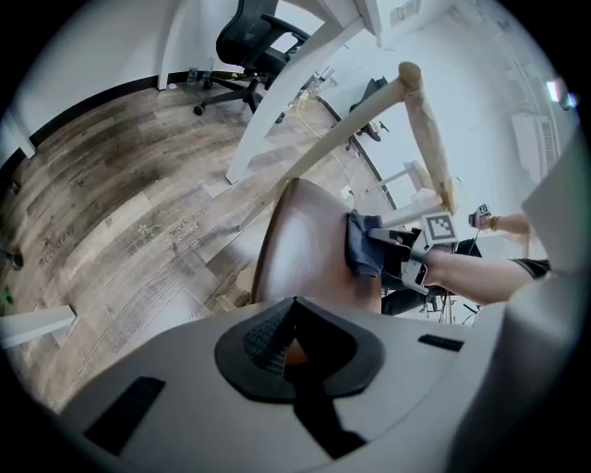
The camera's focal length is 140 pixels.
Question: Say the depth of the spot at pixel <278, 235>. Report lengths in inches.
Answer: The camera is separated from the spot at pixel <278, 235> by 8.4in.

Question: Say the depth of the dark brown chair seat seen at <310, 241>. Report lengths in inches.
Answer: The camera is separated from the dark brown chair seat seen at <310, 241> by 9.7in.

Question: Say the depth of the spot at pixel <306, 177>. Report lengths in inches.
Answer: The camera is separated from the spot at pixel <306, 177> by 38.8in.

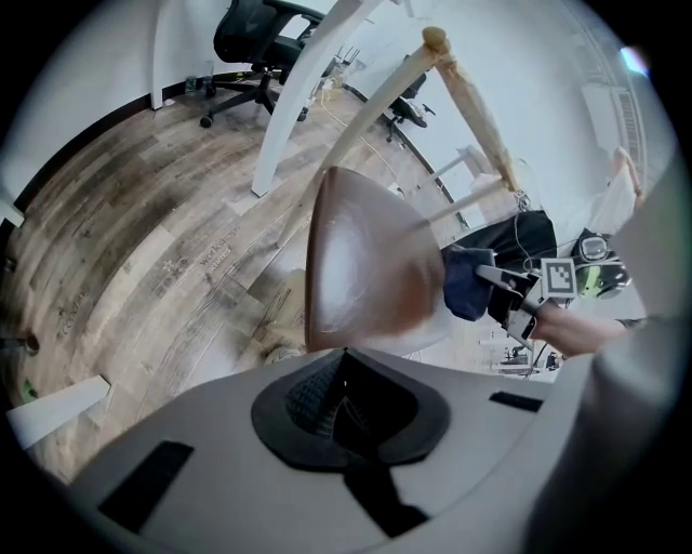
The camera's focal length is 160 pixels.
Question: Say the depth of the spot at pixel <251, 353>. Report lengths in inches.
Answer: The camera is separated from the spot at pixel <251, 353> by 17.9in.

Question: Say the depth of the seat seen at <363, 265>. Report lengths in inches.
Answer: The camera is separated from the seat seen at <363, 265> by 9.5in.

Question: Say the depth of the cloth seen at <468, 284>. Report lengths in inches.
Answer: The camera is separated from the cloth seen at <468, 284> by 11.0in.

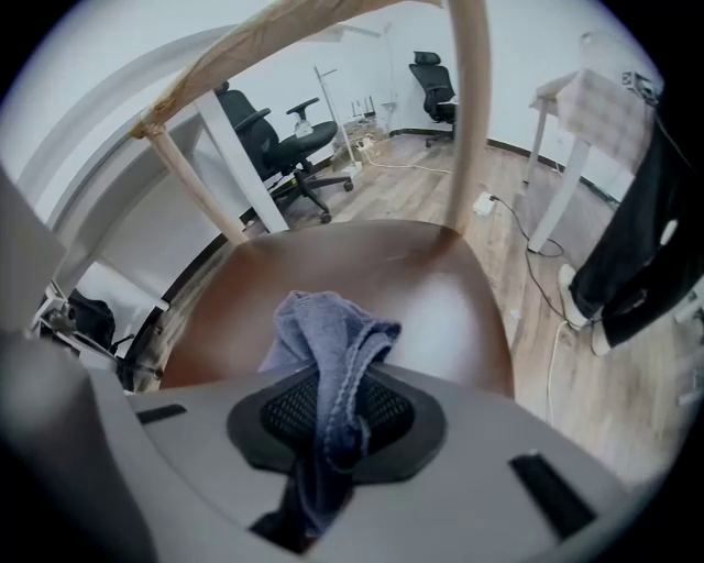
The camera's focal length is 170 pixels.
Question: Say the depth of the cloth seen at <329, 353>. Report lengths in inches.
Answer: The camera is separated from the cloth seen at <329, 353> by 3.3in.

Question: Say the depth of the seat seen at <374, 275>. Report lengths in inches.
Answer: The camera is separated from the seat seen at <374, 275> by 6.2in.

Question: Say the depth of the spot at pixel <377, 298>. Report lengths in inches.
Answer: The camera is separated from the spot at pixel <377, 298> by 5.6in.

